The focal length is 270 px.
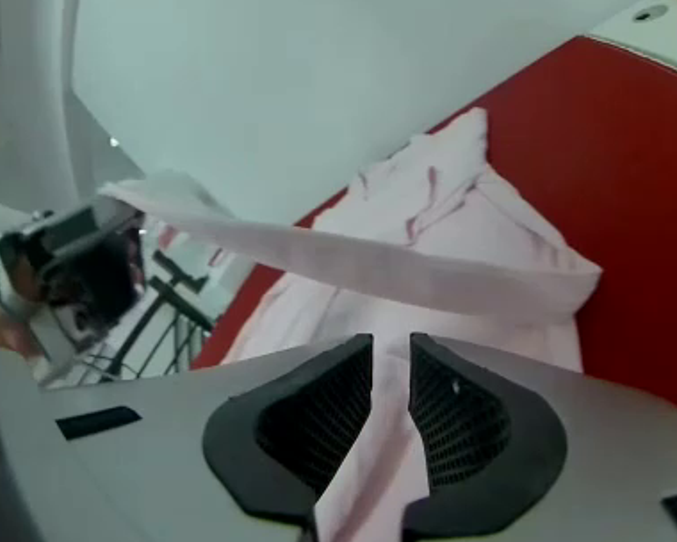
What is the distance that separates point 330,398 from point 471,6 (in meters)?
0.611

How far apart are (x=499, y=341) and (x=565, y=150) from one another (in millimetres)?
205

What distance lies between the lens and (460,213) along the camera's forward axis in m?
0.265

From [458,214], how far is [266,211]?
2.864 ft

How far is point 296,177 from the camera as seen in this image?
822 mm

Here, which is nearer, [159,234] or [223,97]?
[223,97]

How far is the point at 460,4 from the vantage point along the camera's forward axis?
30.7cm

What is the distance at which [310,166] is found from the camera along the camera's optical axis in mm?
767

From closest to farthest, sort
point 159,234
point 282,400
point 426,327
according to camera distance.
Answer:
point 282,400 < point 426,327 < point 159,234

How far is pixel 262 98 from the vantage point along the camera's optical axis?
0.638 meters

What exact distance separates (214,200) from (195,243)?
0.698 ft

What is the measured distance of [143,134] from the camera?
95.9cm

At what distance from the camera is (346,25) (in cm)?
42.0

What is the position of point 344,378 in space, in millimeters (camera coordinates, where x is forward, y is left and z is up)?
(95, -2, -38)

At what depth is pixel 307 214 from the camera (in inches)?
35.99

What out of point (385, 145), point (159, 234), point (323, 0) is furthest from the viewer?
point (159, 234)

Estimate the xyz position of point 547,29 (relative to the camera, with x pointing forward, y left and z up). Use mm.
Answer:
(270, -380, 430)

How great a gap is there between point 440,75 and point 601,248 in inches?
19.73

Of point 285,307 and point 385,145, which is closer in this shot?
point 285,307

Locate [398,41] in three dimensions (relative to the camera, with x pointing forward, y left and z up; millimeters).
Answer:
(411, -109, 463)

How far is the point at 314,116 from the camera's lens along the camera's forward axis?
62.8 cm

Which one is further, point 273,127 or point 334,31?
point 273,127

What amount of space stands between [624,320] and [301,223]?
0.855 meters
